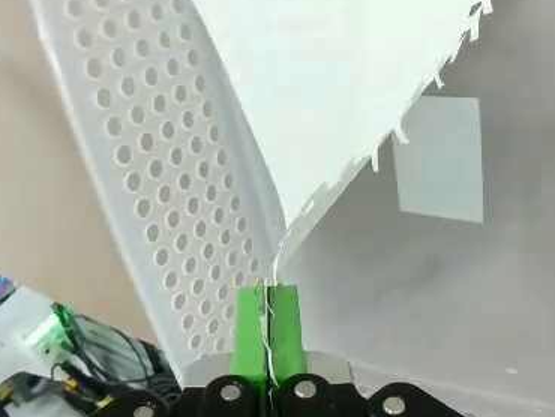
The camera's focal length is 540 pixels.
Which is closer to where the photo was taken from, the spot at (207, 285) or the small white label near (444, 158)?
The small white label near (444, 158).
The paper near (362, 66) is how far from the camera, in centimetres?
18.9 cm.
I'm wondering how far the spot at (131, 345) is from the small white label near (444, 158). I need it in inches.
28.8 in.
